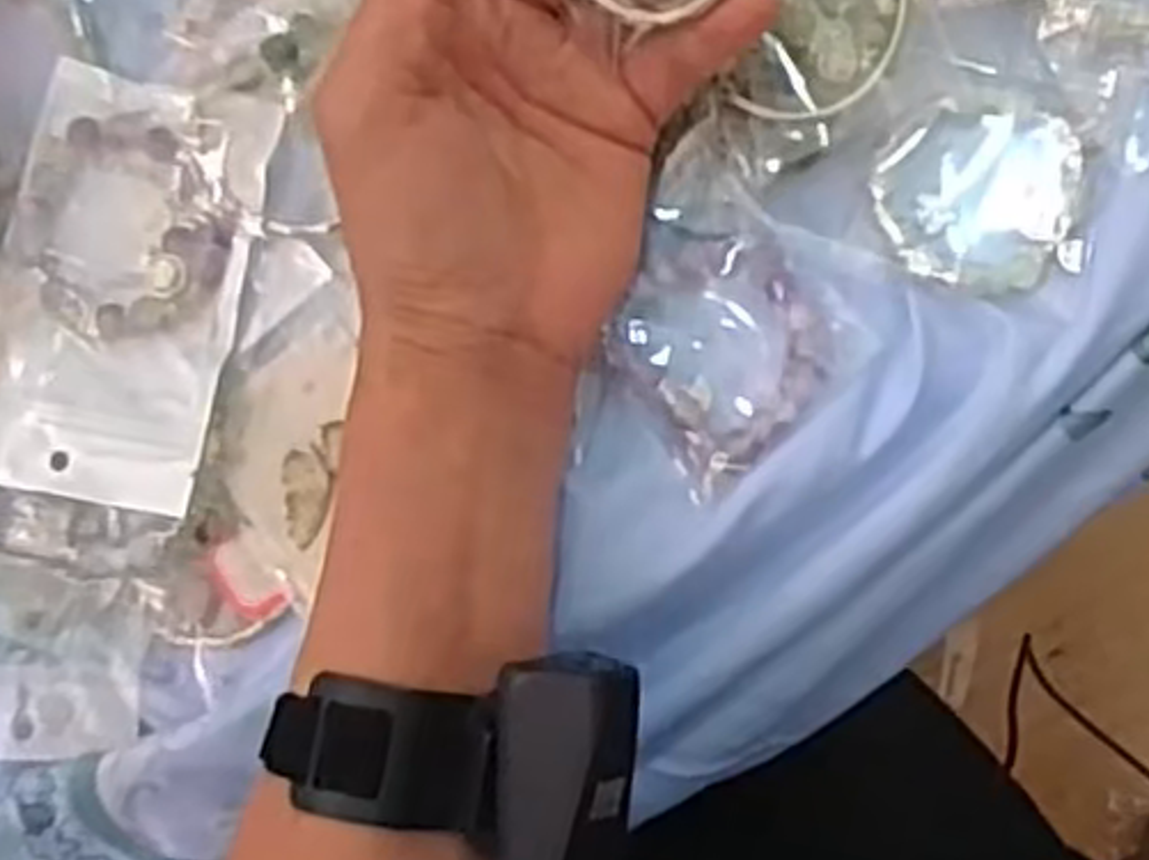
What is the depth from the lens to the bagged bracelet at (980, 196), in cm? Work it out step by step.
Edges: (869, 191), (1090, 191)
True size across the line of sight ≈ 6.1 cm
Size in pixels = 1090 − 869 = 221 px
Focal length ≈ 1460 px
Depth = focal length × true size ÷ size in pixels = 1460 × 6.1 ÷ 221 = 40.3 cm
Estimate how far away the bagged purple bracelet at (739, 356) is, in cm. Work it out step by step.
Edges: (647, 234), (811, 410)
True size across the line of sight ≈ 6.7 cm
Size in pixels = √((811 − 647)² + (410 − 234)²) = 241 px
Depth = focal length × true size ÷ size in pixels = 1460 × 6.7 ÷ 241 = 40.6 cm
